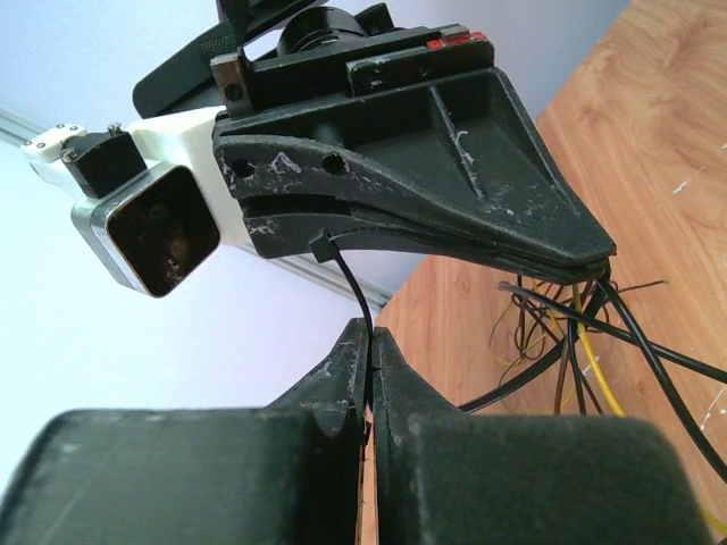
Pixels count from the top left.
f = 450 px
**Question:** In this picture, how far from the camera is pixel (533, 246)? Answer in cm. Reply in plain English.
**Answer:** In camera coordinates, pixel (533, 246) has a depth of 11.5 centimeters.

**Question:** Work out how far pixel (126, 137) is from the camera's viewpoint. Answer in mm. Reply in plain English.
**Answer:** The z-distance from the camera to pixel (126, 137) is 159 millimeters.

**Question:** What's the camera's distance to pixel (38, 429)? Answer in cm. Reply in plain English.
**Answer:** The estimated depth of pixel (38, 429) from the camera is 51.0 centimeters.

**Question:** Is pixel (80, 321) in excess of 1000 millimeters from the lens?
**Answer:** no

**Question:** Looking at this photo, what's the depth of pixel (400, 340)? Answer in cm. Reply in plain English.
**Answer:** Along the camera's viewing axis, pixel (400, 340) is 67.5 centimeters out.

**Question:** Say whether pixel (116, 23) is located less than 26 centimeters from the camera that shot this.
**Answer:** no

